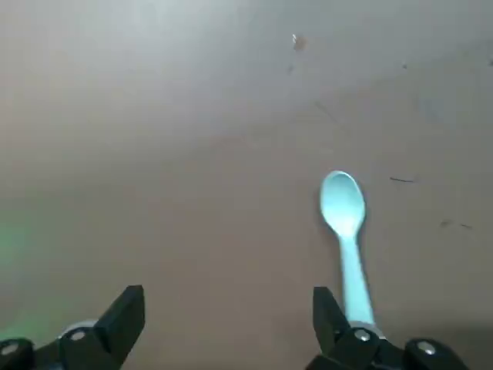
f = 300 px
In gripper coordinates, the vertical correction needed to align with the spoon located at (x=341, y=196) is 4 centimetres up.
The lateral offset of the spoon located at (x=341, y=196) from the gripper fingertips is 9 centimetres to the right.
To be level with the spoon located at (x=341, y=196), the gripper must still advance 10 centimetres.
